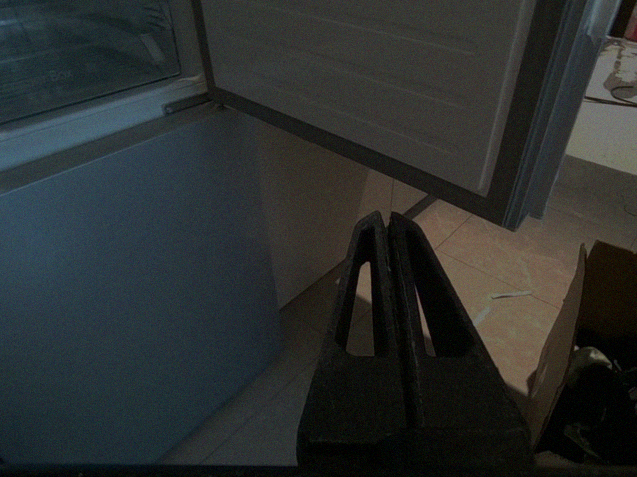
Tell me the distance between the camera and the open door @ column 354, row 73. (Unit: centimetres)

50.9

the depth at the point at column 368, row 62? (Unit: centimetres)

48.8

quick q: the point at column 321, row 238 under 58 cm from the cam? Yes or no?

no

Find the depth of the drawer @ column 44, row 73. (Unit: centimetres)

62.6

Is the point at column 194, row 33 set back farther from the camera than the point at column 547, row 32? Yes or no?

yes

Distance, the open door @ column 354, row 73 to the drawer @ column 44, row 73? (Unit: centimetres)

44.2

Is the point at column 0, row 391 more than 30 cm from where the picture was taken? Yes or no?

yes

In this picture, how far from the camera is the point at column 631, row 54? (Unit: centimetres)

66.3

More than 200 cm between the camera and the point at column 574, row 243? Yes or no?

no

